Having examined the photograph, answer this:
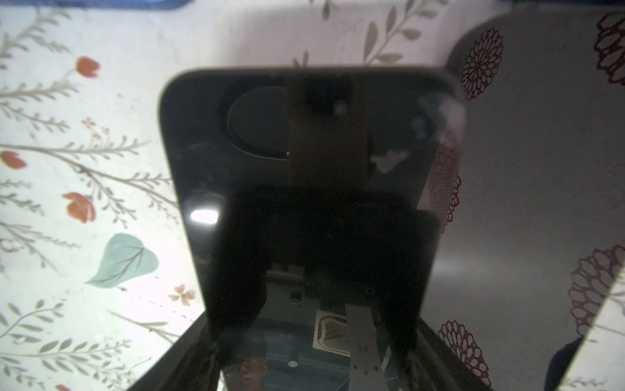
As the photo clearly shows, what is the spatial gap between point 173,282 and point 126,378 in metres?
0.066

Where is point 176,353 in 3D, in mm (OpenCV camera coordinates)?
(-40, 46, 65)

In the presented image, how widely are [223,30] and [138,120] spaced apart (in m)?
0.039

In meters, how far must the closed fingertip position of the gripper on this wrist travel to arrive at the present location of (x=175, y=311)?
0.059

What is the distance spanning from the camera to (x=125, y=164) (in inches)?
3.01

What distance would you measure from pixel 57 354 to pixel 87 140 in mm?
106

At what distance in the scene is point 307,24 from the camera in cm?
6.4

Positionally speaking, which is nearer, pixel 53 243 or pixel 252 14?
pixel 252 14

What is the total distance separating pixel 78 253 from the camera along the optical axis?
0.088 m

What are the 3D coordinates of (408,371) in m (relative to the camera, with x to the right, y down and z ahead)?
(0.036, 0.064, 0.081)

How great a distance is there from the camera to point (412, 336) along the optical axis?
76 millimetres

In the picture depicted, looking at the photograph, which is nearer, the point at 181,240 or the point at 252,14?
the point at 252,14

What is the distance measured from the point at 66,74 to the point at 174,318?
0.307 feet

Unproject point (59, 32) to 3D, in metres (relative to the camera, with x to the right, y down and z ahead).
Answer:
(-0.074, -0.043, 0.064)

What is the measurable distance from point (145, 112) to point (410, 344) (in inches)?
4.60

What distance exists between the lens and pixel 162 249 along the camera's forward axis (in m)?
0.087

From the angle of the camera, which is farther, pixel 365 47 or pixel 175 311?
pixel 175 311

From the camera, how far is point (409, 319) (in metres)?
0.076

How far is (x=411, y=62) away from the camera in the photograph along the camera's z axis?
6.7 cm

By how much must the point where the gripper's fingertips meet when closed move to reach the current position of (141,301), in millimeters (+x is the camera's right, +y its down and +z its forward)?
(-72, -5, 1)

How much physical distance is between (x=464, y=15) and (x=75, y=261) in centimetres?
16.0

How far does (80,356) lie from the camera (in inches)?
4.15

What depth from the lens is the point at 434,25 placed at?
6.4cm

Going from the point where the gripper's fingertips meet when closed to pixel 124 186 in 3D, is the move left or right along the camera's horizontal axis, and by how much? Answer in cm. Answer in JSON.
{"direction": "left", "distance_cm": 6.6}
